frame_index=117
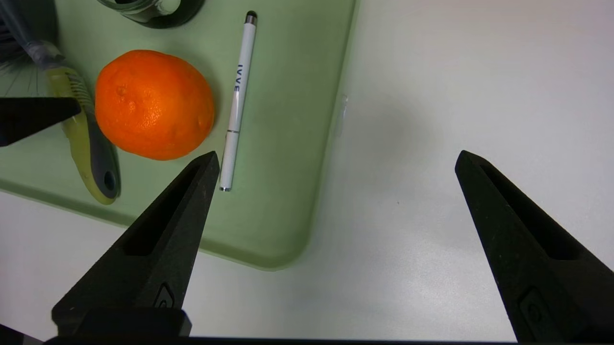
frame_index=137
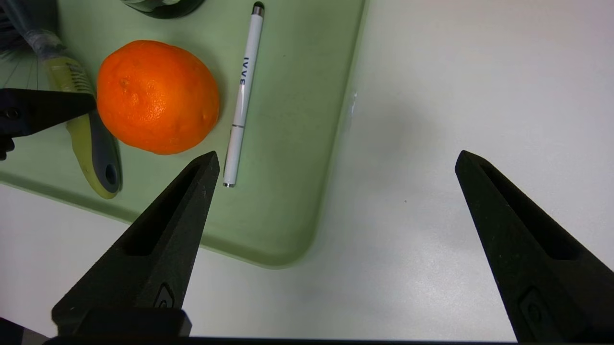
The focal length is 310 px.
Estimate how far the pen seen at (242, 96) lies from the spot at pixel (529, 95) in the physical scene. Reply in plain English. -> That's roughly 19.5 cm.
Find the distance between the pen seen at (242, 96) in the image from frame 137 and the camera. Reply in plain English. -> It's 23.2 cm away.
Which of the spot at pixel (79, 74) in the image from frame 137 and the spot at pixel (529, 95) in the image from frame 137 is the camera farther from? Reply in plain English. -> The spot at pixel (79, 74) in the image from frame 137 is further away.
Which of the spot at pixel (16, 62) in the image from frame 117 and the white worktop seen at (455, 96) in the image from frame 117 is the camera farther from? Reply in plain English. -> the spot at pixel (16, 62) in the image from frame 117
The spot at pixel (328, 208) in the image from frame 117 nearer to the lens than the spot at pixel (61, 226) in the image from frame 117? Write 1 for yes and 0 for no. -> 1
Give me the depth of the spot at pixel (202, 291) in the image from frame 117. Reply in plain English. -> 26.2 cm or so.
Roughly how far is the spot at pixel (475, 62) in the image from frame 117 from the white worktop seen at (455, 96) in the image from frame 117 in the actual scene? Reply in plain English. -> They're about 2.6 cm apart.
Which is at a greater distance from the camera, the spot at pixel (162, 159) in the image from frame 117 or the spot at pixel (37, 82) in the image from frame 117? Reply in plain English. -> It would be the spot at pixel (37, 82) in the image from frame 117.
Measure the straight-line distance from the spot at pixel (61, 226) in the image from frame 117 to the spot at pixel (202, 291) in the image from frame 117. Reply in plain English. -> Somewhere around 15.5 cm.
